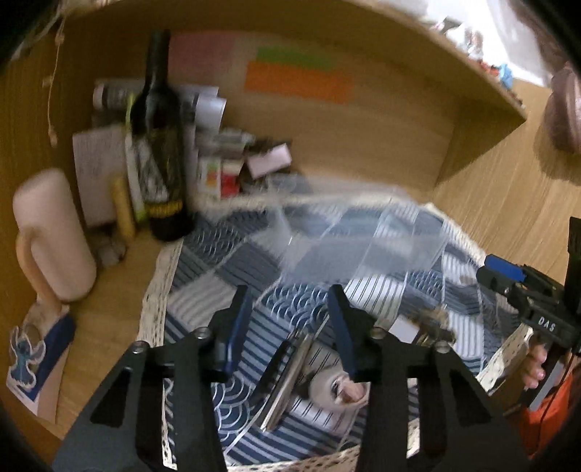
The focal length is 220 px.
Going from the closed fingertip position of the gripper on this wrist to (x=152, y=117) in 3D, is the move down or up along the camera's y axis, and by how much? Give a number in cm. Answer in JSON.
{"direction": "up", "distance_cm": 16.8}

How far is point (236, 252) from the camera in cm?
28.5

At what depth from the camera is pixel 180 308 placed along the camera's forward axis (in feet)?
0.665

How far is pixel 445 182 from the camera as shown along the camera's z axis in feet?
1.576

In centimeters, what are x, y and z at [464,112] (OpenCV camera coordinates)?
(44.4, -31.3, 37.4)

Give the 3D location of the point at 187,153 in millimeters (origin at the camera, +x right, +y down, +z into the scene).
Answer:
(-144, -115, 274)

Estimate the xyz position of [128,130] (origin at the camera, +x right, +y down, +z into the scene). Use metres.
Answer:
(-0.216, -0.139, 0.215)

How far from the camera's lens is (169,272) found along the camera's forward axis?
240mm

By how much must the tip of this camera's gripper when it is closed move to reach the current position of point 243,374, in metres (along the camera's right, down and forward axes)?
(-0.040, 0.085, 0.032)

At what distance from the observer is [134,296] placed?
8.20 inches

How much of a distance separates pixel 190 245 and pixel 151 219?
68mm

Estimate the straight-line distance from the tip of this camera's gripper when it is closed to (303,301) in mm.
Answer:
120

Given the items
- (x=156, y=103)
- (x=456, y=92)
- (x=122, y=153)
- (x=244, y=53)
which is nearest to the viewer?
(x=156, y=103)

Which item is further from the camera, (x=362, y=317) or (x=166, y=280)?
(x=166, y=280)

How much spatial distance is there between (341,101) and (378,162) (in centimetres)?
16.9

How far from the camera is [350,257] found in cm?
25.0

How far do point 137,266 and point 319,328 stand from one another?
0.242m

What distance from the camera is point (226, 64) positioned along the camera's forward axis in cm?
30.4

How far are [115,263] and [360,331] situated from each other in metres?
0.312

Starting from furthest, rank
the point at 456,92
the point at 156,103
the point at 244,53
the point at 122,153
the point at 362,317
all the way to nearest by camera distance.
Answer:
the point at 456,92 > the point at 244,53 > the point at 122,153 > the point at 156,103 > the point at 362,317

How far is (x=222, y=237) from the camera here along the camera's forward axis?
0.993ft

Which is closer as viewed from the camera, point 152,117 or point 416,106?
point 152,117

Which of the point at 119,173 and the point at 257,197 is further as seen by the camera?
the point at 257,197

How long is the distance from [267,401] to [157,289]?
169mm

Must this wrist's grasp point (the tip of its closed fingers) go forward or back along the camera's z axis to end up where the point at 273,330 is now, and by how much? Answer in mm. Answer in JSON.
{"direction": "forward", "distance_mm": 77}

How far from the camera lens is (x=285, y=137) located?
412mm

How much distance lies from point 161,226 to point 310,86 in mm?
355
